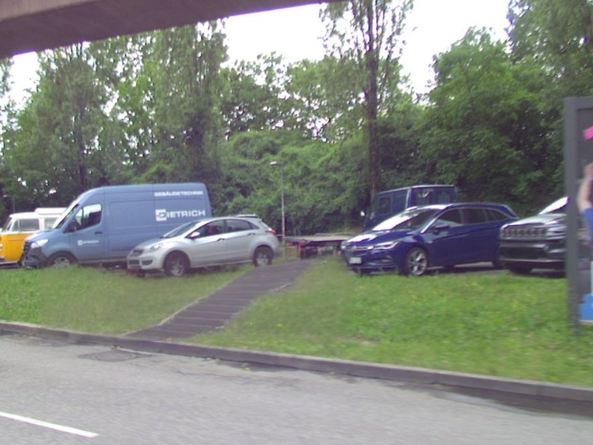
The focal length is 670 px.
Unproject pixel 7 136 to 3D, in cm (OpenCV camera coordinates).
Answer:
(-2420, -714, 5396)

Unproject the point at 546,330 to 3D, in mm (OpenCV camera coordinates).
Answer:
(3135, 1354, 9365)

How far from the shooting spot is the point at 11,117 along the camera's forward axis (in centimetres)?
5444

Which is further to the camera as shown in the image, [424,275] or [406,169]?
[406,169]

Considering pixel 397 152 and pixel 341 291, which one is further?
pixel 397 152

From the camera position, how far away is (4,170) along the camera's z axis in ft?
188

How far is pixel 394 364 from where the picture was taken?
8036 millimetres

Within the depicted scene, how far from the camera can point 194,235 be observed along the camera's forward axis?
17790mm

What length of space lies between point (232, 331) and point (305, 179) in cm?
3118

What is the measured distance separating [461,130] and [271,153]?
13959mm

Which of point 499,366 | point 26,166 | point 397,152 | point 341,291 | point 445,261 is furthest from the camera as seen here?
point 26,166

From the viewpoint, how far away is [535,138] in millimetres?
36983

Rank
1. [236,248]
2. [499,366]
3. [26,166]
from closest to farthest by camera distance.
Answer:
1. [499,366]
2. [236,248]
3. [26,166]

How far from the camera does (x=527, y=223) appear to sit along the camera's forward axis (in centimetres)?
1377

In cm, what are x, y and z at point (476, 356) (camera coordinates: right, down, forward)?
(201, 150, 819)

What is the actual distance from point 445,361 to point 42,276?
12096 millimetres

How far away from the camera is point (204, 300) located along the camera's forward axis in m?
10.9

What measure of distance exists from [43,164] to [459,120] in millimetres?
30107

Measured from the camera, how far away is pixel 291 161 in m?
43.0

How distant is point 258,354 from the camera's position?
28.7 ft

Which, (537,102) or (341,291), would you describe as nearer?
(341,291)

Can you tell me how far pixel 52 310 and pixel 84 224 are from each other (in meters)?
6.42

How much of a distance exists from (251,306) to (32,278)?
9245 millimetres
